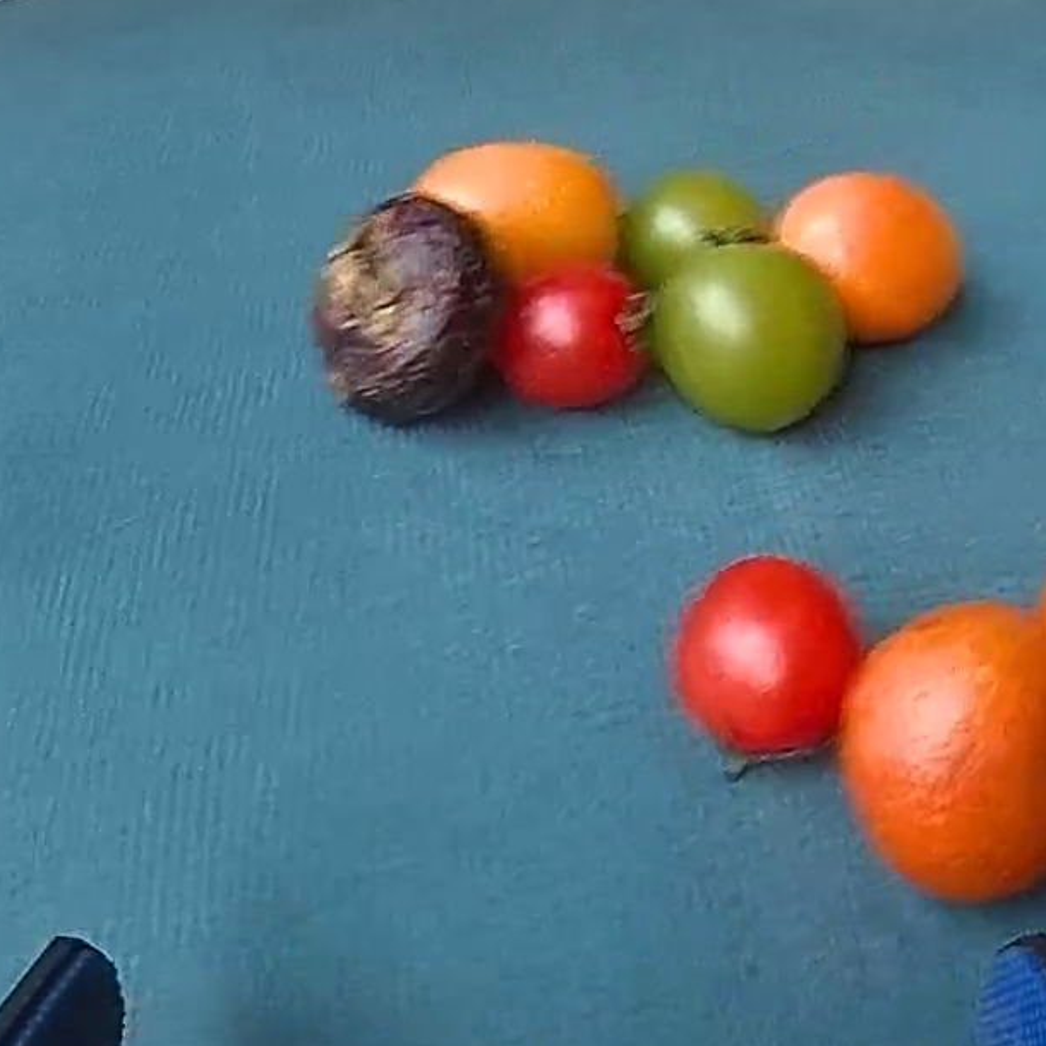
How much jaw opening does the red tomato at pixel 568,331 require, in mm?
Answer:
23 millimetres.
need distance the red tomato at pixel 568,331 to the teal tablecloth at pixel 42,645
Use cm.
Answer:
10.4 centimetres.
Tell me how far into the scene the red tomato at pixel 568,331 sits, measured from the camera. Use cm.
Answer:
18.1 centimetres.
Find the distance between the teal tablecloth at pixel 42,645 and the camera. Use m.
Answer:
0.157 metres.
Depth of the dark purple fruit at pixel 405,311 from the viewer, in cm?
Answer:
17.1 centimetres.
